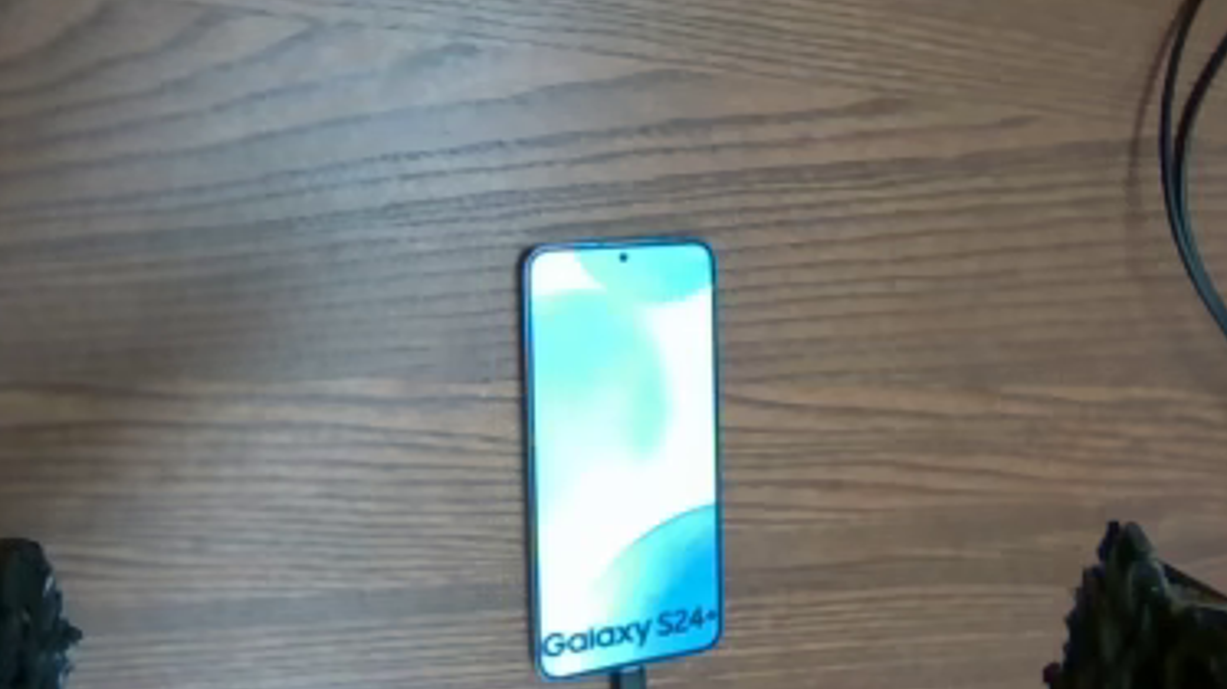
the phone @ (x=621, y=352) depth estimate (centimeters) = 39.2
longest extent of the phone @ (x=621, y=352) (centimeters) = 15.7
